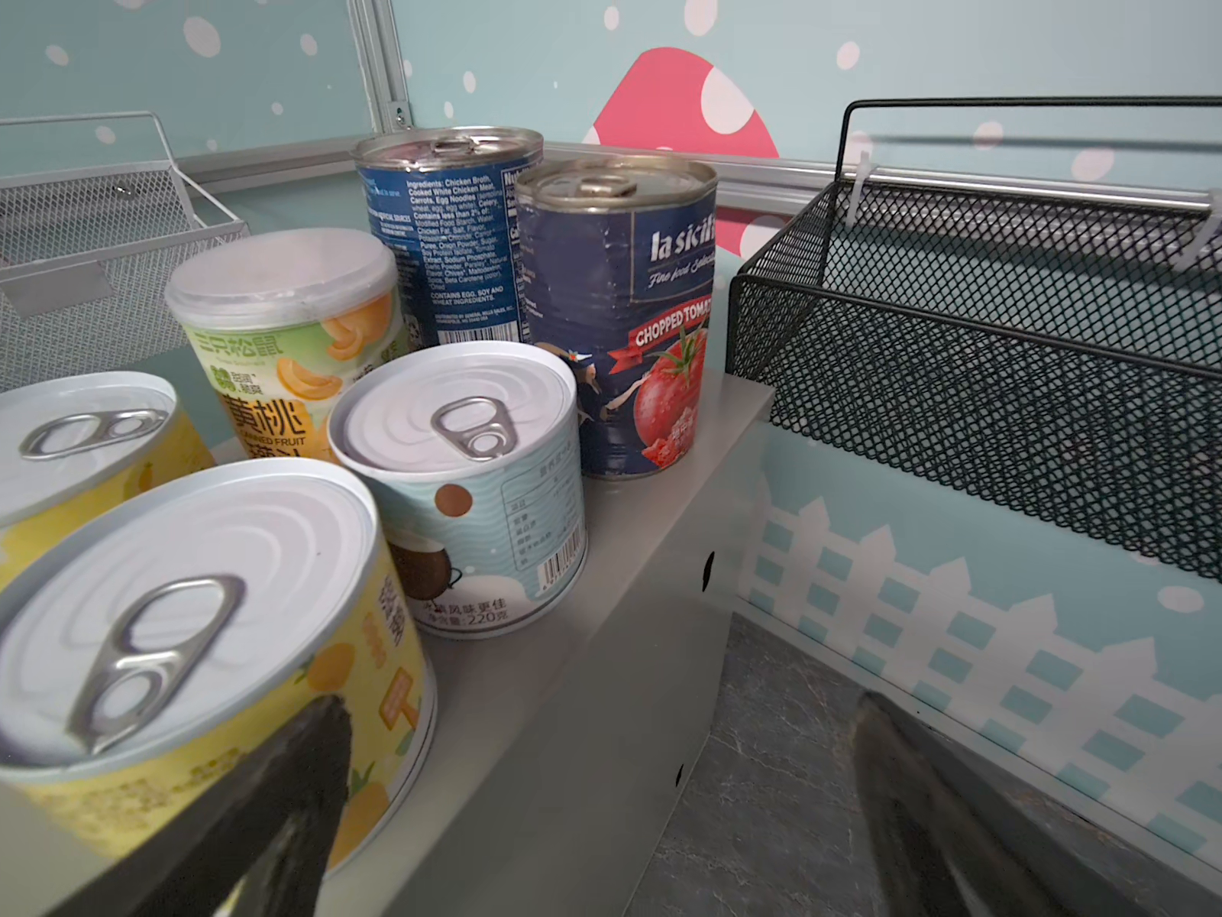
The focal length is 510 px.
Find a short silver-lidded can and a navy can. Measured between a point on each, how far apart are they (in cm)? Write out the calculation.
Short silver-lidded can: pixel (456, 428), depth ≈ 15.1 cm
Navy can: pixel (614, 218), depth ≈ 16.2 cm
Offset across the image ≈ 7.8 cm
Depth offset = 16.2 − 15.1 = 1.1 cm
Distance = √(offset across the image² + depth offset²) = √(7.8² + 1.1²) = 7.9 cm
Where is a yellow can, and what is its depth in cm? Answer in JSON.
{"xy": [8, 472], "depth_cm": 14.0}
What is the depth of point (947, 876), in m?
0.069
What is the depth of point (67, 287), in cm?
34.4
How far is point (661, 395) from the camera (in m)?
0.204
